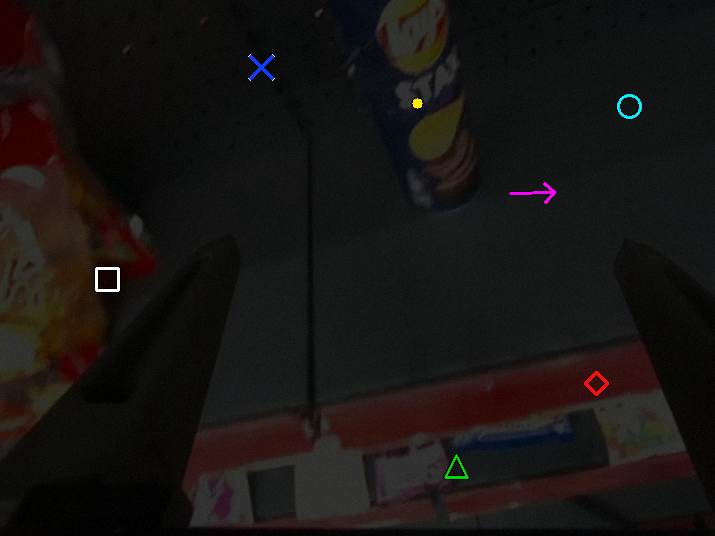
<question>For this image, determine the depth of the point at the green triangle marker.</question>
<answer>0.659 m</answer>
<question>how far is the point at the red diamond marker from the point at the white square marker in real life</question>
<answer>0.452 m</answer>
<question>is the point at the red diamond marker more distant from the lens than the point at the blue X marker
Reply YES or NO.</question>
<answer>NO</answer>
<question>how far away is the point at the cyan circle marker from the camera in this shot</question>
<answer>0.387 m</answer>
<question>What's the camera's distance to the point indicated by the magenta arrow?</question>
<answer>0.367 m</answer>
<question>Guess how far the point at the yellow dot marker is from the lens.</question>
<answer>0.304 m</answer>
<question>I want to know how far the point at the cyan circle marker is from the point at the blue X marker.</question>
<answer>0.323 m</answer>
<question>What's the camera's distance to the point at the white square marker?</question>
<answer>0.503 m</answer>
